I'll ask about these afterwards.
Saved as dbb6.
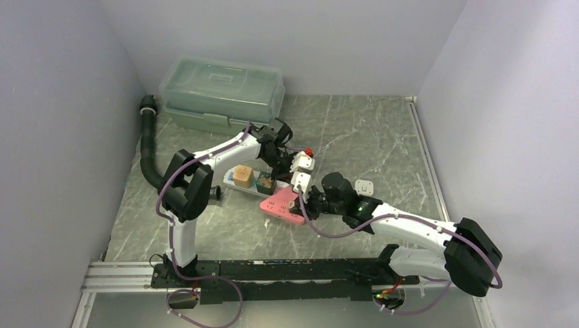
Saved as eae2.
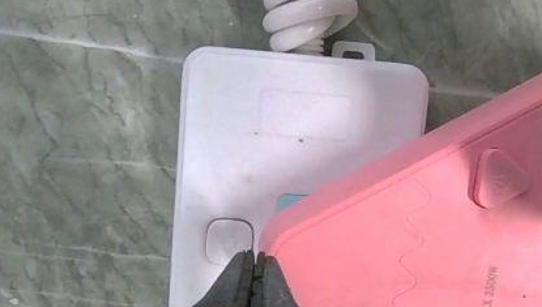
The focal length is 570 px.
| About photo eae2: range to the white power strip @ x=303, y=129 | 179 millimetres. |
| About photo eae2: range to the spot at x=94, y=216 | 210 millimetres. |
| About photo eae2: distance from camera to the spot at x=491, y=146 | 146 millimetres. |
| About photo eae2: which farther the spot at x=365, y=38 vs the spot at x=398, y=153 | The spot at x=365, y=38. |
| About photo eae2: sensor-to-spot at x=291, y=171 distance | 180 millimetres. |
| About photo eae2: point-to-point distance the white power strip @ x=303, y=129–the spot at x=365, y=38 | 51 millimetres. |
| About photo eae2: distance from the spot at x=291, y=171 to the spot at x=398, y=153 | 37 millimetres. |
